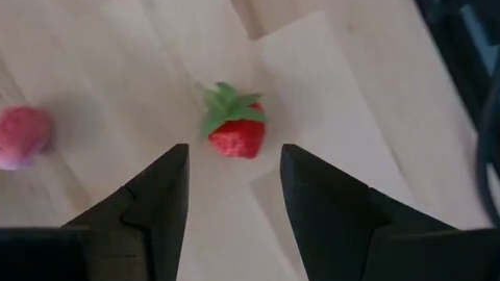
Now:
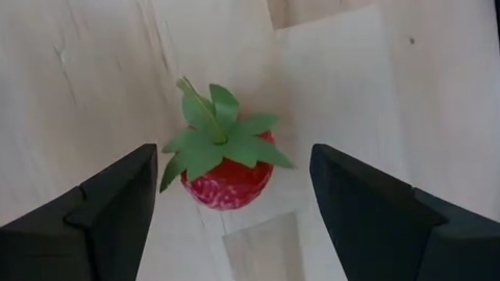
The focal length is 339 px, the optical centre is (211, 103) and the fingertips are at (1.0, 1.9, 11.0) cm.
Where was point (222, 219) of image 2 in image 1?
[246, 169]
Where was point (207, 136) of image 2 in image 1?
[218, 113]
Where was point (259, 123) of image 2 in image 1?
[249, 99]
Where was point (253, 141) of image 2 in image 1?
[247, 110]
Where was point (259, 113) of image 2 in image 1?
[250, 93]
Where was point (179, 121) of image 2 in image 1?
[203, 109]
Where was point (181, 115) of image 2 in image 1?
[204, 106]
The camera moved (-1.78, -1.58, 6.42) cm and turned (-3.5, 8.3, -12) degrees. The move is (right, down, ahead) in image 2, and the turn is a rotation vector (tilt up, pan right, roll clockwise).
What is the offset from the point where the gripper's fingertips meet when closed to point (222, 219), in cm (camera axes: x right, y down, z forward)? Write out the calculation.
Match in image 1: (246, 169)
Lens distortion: small
With the camera's turn undone = (246, 169) rotated by (3.5, -8.3, 12) degrees = (185, 148)
Shift in y = 148 - 219 = -71 px
Pixels from centre = 148 - 103 = 45 px
Depth = (focal length * move down - pixels from centre * move ahead) / shift = (339 * (-1.58) - 45 * 6.42) / (-71) = (-535.62 - 288.9) / (-71) = -824.52 / (-71) = 11.6 cm
Right of the camera = (x - centre x) * depth / focal length = (222 - 211) * 11.6 / 339 = 0.4 cm
Down from the camera = (y - centre y) * depth / focal length = (219 - 103) * 11.6 / 339 = 4.0 cm
Offset = (right, down, depth) - fingertips = (0.4, 4.0, 11.6) - (1.0, 1.9, 11.0) = (-0.6, 2.1, 0.6) cm
Between the fingers? no
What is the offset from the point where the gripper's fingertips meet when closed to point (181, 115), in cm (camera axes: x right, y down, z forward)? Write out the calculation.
Match in image 1: (204, 106)
Lens distortion: small
With the camera's turn undone = (204, 106) rotated by (3.5, -8.3, 12) degrees = (156, 79)
Shift in y = 79 - 115 = -36 px
Pixels from centre = 79 - 103 = -24 px
Depth = (focal length * move down - pixels from centre * move ahead) / shift = (339 * (-1.58) - (-24) * 6.42) / (-36) = (-535.62 - (-154.08)) / (-36) = -381.54 / (-36) = 10.6 cm
Right of the camera = (x - centre x) * depth / focal length = (181 - 211) * 10.6 / 339 = -0.9 cm
Down from the camera = (y - centre y) * depth / focal length = (115 - 103) * 10.6 / 339 = 0.4 cm
Offset = (right, down, depth) - fingertips = (-0.9, 0.4, 10.6) - (1.0, 1.9, 11.0) = (-1.9, -1.5, -0.4) cm
Between the fingers? maybe
